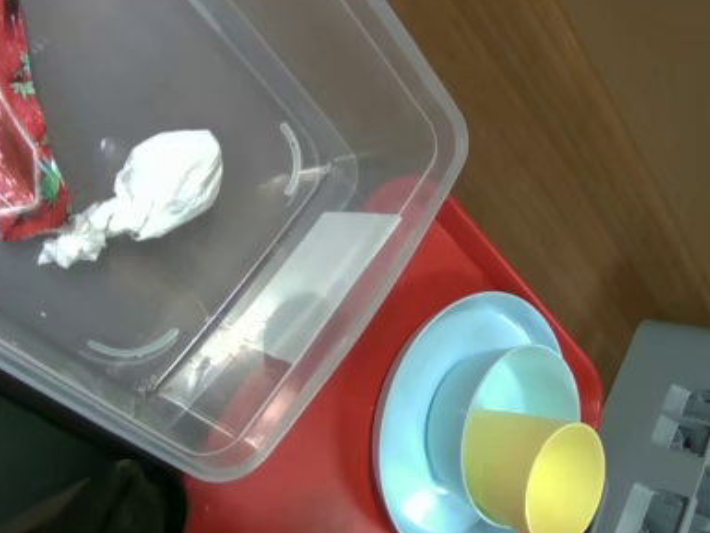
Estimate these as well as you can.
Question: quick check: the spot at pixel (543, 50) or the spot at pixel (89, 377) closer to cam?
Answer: the spot at pixel (89, 377)

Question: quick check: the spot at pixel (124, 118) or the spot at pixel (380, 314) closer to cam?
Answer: the spot at pixel (124, 118)

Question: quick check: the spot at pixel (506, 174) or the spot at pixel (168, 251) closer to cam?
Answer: the spot at pixel (168, 251)

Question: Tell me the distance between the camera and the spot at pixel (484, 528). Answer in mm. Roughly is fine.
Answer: 409 mm

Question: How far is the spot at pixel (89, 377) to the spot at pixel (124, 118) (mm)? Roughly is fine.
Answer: 116 mm

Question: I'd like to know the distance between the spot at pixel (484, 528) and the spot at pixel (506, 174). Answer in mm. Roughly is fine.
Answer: 257 mm

